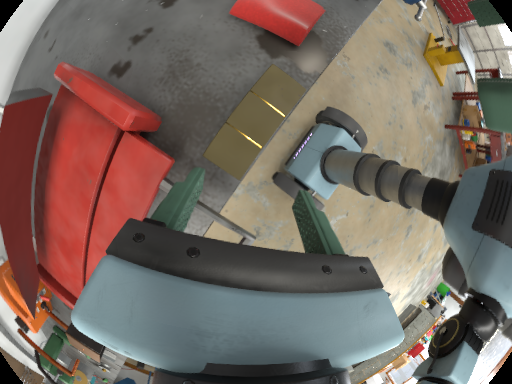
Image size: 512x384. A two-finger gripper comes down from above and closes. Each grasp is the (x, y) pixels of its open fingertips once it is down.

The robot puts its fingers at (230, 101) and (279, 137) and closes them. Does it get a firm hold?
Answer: Yes

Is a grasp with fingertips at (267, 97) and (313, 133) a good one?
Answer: No

